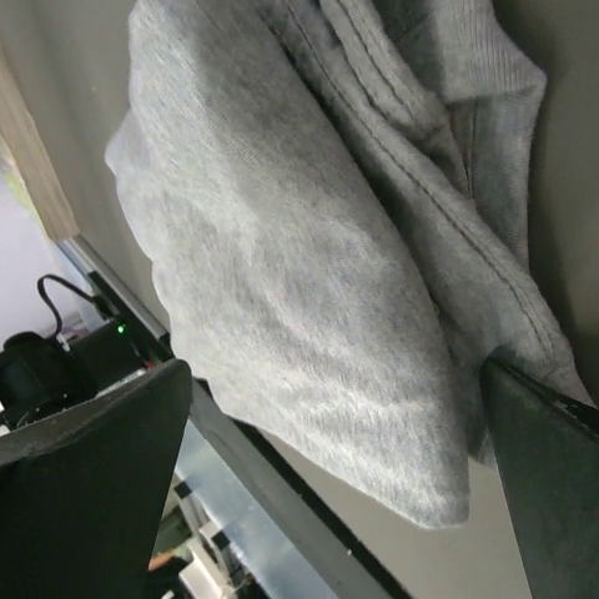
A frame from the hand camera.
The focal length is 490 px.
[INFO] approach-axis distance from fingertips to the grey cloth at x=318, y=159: 0.9 in
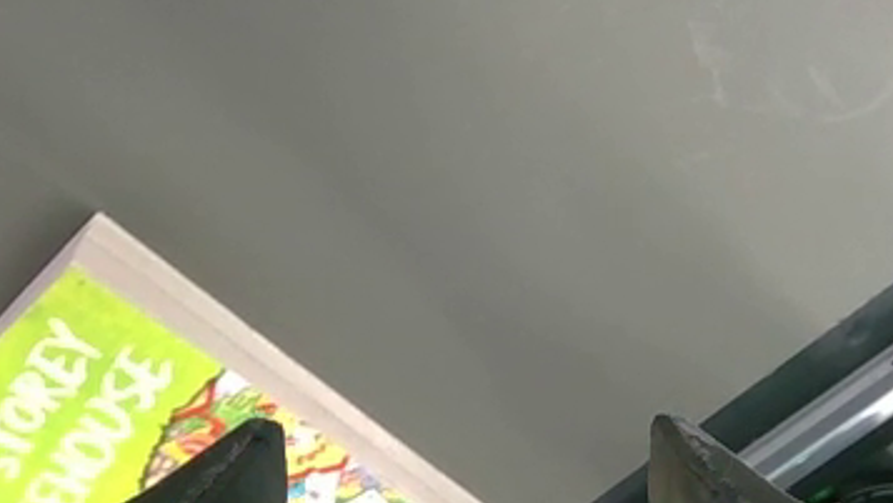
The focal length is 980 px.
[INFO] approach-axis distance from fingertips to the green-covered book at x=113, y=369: 3.6 in
